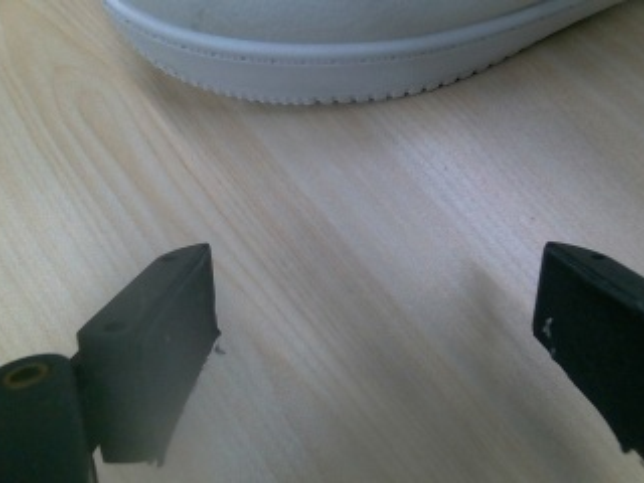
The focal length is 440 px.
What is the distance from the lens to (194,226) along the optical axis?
0.138 meters

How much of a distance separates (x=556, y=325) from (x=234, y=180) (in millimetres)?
98

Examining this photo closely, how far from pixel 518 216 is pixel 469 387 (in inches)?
1.99

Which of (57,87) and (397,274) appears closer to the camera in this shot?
(397,274)

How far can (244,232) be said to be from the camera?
13.5 centimetres

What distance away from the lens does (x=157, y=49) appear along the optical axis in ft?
0.380

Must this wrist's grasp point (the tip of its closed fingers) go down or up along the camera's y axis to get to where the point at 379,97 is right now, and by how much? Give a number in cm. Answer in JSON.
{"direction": "up", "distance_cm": 4.9}

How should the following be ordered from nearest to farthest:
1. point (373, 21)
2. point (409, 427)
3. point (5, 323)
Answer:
point (373, 21) → point (409, 427) → point (5, 323)

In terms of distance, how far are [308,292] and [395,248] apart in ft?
0.094

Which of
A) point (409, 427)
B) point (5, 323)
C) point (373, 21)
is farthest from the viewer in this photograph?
point (5, 323)

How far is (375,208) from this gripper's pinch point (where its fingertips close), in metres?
0.025

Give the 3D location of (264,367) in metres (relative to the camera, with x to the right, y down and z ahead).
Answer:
(-0.017, 0.037, 0.129)

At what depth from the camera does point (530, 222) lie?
0.407 ft

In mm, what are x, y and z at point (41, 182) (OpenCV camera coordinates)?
(-93, -20, 148)

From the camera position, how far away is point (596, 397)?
77 mm

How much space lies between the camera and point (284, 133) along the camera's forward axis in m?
0.138

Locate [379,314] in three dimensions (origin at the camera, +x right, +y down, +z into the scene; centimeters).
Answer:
(1.7, 2.1, 12.6)

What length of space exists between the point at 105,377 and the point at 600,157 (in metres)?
0.135

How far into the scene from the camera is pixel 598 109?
0.126 m

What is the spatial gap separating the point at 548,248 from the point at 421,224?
44mm

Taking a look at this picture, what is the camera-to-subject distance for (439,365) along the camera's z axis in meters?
0.122

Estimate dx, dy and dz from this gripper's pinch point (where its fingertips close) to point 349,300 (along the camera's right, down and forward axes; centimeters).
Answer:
(-0.4, 1.1, 1.6)

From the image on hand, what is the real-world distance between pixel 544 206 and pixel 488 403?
2.29 inches

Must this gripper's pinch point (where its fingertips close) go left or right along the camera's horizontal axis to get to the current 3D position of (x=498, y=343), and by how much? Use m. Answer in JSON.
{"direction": "right", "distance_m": 0.037}

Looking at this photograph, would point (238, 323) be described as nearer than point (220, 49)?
No

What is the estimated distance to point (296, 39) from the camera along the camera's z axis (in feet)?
0.342
